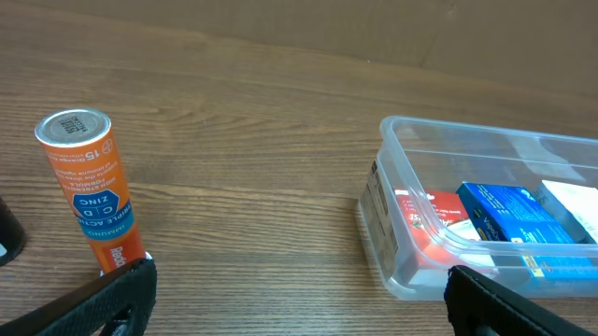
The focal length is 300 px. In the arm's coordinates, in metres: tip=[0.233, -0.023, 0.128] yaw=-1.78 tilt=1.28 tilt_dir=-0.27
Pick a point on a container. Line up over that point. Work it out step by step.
Container: at (436, 154)
Spot straight below the gripper: below the picture
Offset right in the picture ~ 0.152 m
Offset up in the picture ~ 0.180 m
Picture right, in the arm's axes = (cos(yaw), sin(yaw)) = (cos(-1.78), sin(-1.78)) = (-0.208, -0.978)
Picture up, in the arm's axes = (-sin(yaw), cos(yaw)) = (0.978, -0.208)
Move = offset right * picture right + offset up * picture up = 0.152 * (-0.208, -0.978) + 0.180 * (0.978, -0.208) = (0.144, -0.186) m
Goal = tip + move = (0.233, -0.023) + (0.144, -0.186) = (0.377, -0.209) m
Length of the move = sqrt(0.144**2 + (-0.186)**2) = 0.235 m
Already lined up (within 0.02 m)? 0.235 >= 0.02, so no
